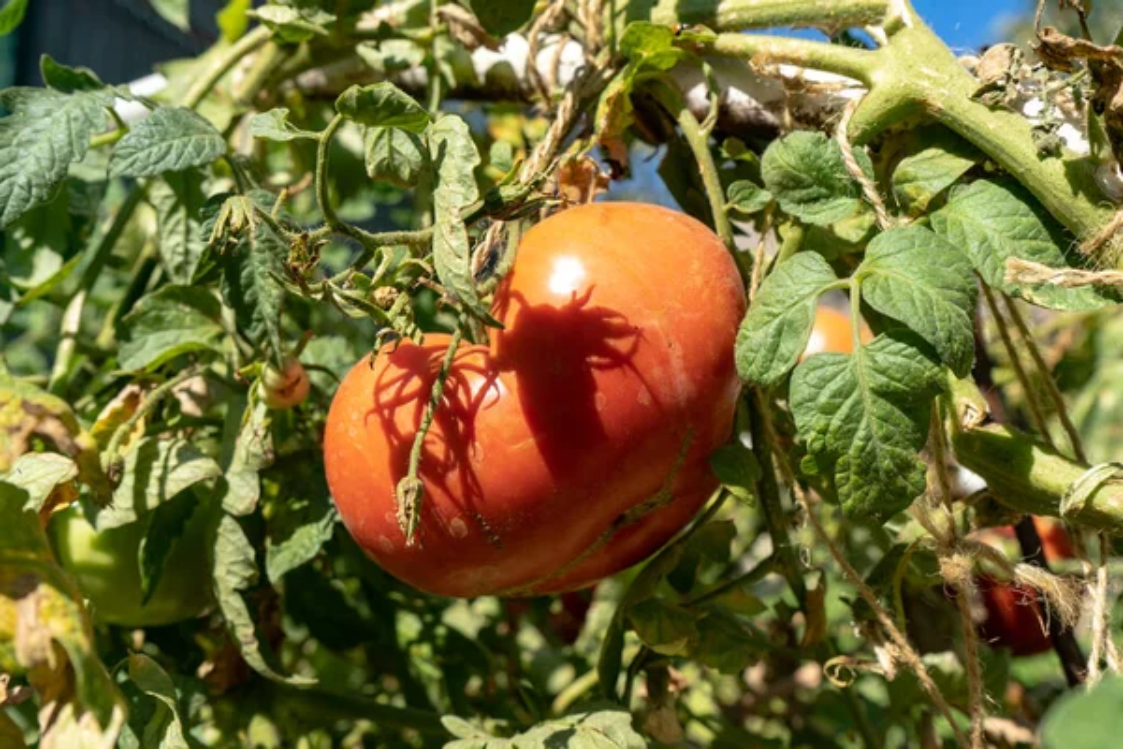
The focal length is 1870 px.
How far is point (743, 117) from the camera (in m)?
0.562
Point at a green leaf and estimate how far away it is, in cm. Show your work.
Pixel: (452, 208)
Endpoints: (448, 115), (468, 309)
Size in pixels = sqrt((468 - 448)^2 + (309 - 115)^2) = 195 px
Real size ≈ 4.6 cm
Depth = focal length * real size / size in pixels = 1870 * 4.6 / 195 = 44.1 cm
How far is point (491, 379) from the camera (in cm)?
45.8
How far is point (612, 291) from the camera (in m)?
0.461
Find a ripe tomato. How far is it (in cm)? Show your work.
Pixel: (553, 412)
Endpoints: (377, 558), (732, 263)
Size in pixels = sqrt((732 - 377)^2 + (558 - 263)^2) = 462 px
Real size ≈ 11.5 cm
Depth = focal length * real size / size in pixels = 1870 * 11.5 / 462 = 46.5 cm
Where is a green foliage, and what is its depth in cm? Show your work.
Pixel: (869, 420)
Endpoints: (867, 345), (871, 515)
Size in pixels = sqrt((871 - 867)^2 + (515 - 345)^2) = 170 px
Real size ≈ 4.0 cm
Depth = focal length * real size / size in pixels = 1870 * 4.0 / 170 = 44.0 cm
